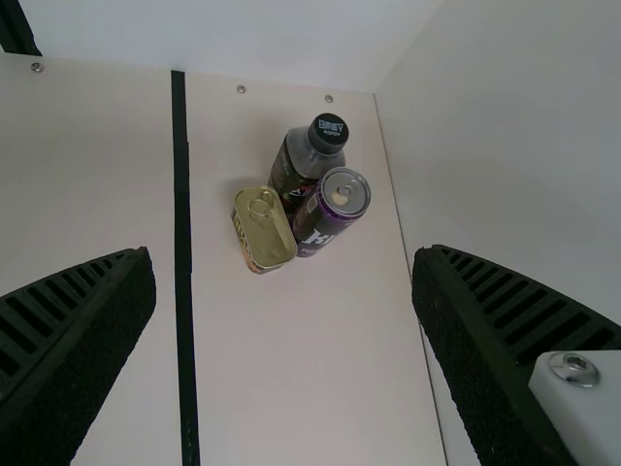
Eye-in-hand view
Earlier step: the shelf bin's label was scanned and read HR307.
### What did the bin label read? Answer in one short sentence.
The bin label read HR307.

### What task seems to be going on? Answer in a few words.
Reaching to grasp grouped containers

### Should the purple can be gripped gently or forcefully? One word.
Gently

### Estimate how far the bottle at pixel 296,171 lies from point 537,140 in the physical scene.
24.1 centimeters

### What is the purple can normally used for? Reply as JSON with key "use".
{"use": "holding a drink"}

